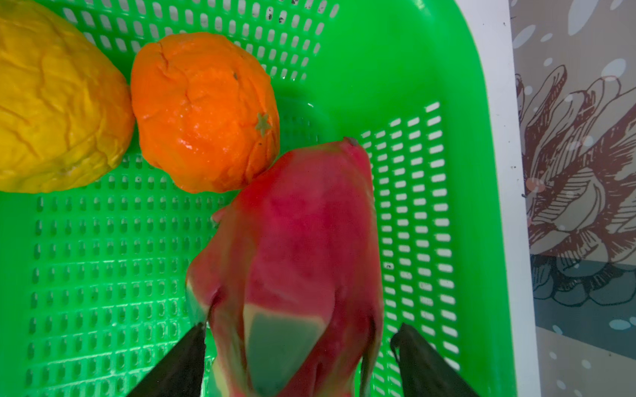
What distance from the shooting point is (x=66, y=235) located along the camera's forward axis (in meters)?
0.13

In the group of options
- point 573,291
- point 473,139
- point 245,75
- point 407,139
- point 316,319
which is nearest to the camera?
point 316,319

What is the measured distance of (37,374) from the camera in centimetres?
12.3

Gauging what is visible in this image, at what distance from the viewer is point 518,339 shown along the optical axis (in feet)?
0.90

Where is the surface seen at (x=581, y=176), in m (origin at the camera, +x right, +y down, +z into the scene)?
(0.302, -0.025, 0.307)

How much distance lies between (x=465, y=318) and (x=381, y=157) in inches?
3.80

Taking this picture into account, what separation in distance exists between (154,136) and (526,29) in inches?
18.97

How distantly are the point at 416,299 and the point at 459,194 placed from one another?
6.2 cm

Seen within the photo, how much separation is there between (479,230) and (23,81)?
7.47 inches

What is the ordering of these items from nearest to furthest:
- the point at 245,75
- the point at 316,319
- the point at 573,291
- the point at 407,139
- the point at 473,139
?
the point at 316,319
the point at 245,75
the point at 473,139
the point at 407,139
the point at 573,291

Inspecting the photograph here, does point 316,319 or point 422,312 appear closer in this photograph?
point 316,319

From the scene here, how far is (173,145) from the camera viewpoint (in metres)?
0.10

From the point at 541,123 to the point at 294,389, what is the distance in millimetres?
424

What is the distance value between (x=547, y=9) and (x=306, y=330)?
48.0cm

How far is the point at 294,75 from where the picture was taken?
17.2 centimetres

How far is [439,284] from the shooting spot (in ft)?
0.46

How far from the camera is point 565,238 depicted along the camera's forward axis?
322mm

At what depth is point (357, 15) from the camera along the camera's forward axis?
13.4 centimetres

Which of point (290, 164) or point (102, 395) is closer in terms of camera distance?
point (290, 164)

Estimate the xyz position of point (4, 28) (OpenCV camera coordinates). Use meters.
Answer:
(-0.105, -0.053, 0.077)

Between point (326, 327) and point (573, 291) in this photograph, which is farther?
point (573, 291)

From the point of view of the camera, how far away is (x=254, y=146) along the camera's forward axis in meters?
0.11

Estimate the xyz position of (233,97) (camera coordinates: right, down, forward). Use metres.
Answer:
(-0.035, -0.039, 0.102)
